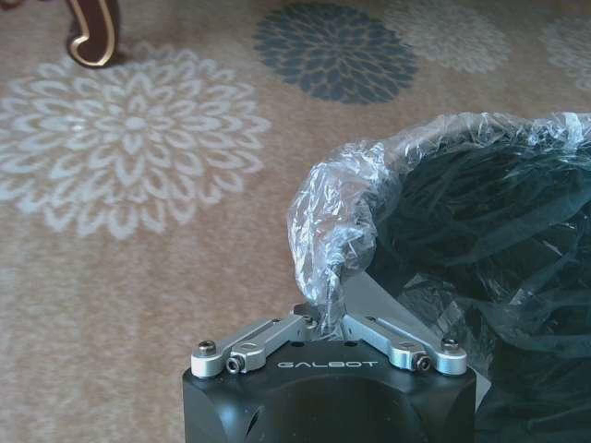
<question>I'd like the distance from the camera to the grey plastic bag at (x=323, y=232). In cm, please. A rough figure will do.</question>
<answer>About 17 cm.</answer>
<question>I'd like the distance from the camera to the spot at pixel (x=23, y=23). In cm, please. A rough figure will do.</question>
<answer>About 70 cm.</answer>
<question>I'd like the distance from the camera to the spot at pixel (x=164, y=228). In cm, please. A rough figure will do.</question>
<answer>About 53 cm.</answer>
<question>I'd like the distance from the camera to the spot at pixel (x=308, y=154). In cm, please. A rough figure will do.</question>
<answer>About 65 cm.</answer>
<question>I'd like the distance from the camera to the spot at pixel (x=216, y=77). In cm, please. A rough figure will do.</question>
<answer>About 71 cm.</answer>
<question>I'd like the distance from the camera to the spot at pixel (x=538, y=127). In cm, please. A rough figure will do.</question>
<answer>About 19 cm.</answer>
